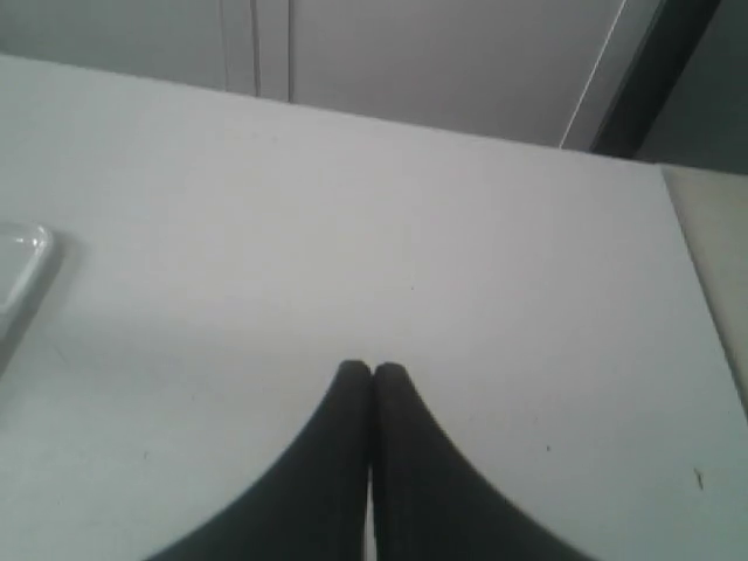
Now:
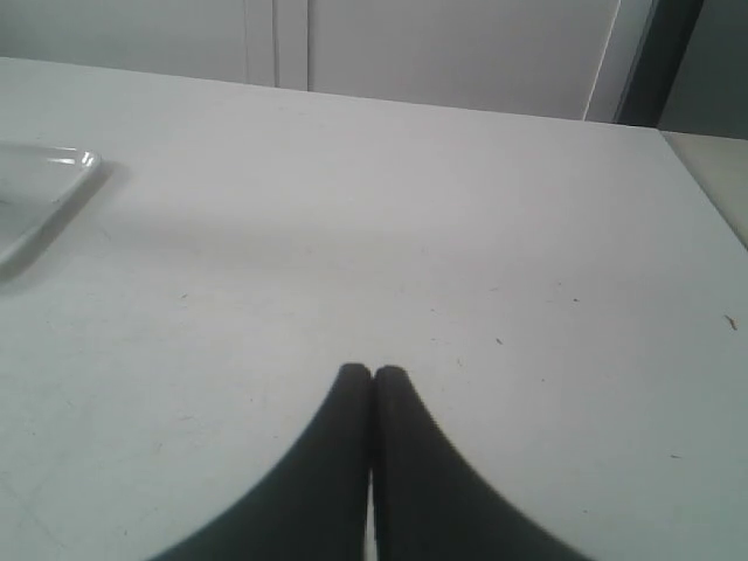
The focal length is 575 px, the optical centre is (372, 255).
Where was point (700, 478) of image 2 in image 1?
out of view
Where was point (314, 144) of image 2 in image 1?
[289, 198]
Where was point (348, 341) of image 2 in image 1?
hidden
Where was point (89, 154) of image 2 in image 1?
[41, 233]
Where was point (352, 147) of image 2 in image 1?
[330, 202]
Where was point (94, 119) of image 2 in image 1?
[44, 163]
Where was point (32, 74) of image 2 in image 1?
out of view
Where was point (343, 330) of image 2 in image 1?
hidden
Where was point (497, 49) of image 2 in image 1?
[496, 11]
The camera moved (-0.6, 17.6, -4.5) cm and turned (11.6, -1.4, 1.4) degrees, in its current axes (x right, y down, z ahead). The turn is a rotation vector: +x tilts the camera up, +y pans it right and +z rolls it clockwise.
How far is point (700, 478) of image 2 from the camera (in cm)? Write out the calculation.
Same point in image 1: out of view, so can't triangulate
Depth by eye ≈ 30.4 cm
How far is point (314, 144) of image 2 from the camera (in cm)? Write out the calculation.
Same point in image 1: (289, 198)
Lens distortion: small
Without the rotation = (289, 198) rotated by (-11.6, 1.4, -1.4) degrees = (303, 317)
Shift in y = 317 - 144 = 173 px
Pixels from centre = 317 - 255 = 62 px
Depth = (focal length * move down - pixels from centre * move ahead) / shift = (575 * 17.6 - 62 * (-4.5)) / 173 = (10120 - (-279)) / 173 = 10399 / 173 = 60.1 cm
